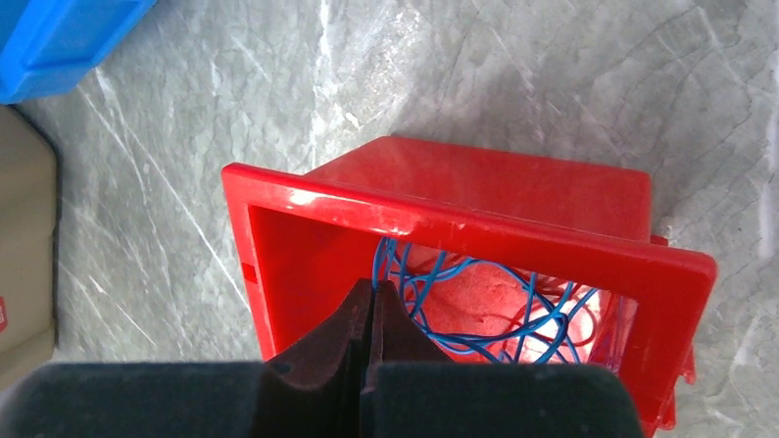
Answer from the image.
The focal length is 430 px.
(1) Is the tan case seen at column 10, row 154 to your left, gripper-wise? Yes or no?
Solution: yes
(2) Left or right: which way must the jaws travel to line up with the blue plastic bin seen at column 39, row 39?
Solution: Pretty sure it's left.
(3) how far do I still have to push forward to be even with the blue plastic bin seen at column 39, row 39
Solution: Close to 98 mm.
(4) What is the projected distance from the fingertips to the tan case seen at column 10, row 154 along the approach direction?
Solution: Around 153 mm to go.
